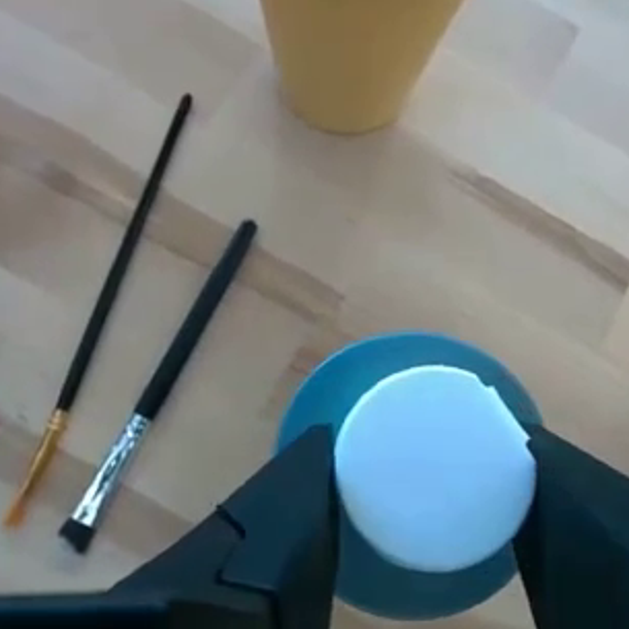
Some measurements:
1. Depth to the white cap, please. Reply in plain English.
Maybe 9.0 cm.
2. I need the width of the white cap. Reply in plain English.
2.6 cm, roughly.
